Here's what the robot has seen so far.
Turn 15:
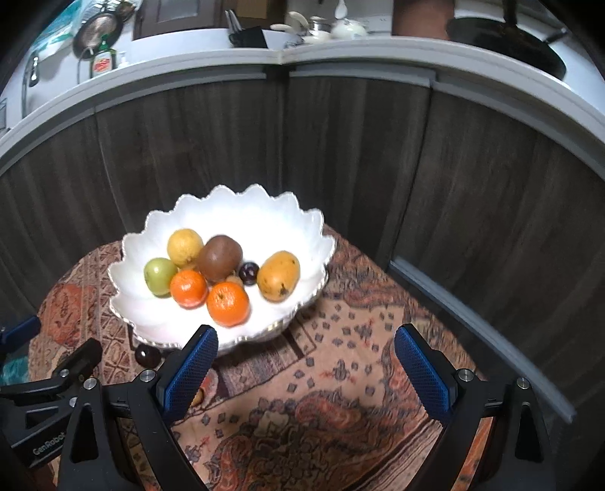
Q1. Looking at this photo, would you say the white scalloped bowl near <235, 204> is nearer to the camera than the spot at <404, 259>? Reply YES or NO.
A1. YES

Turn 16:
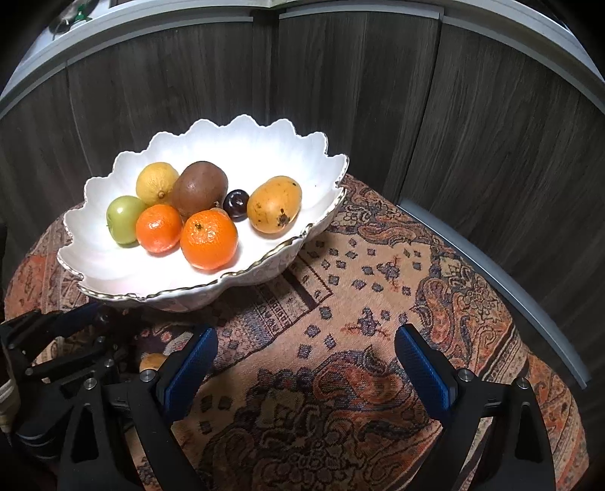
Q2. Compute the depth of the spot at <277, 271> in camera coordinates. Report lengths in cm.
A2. Roughly 14.5 centimeters.

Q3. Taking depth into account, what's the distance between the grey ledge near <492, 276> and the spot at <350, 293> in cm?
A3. Just about 28.9 centimeters.

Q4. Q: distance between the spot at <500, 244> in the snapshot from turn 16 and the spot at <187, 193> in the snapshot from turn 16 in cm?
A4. It's about 40.8 centimeters.

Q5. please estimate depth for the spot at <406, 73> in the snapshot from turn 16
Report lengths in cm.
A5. Roughly 22.9 centimeters.

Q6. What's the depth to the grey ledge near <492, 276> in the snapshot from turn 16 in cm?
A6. Maybe 28.9 centimeters.

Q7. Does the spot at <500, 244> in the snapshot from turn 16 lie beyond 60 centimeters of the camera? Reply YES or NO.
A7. NO

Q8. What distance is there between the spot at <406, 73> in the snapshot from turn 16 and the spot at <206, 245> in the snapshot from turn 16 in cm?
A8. Around 34.2 centimeters, point to point.

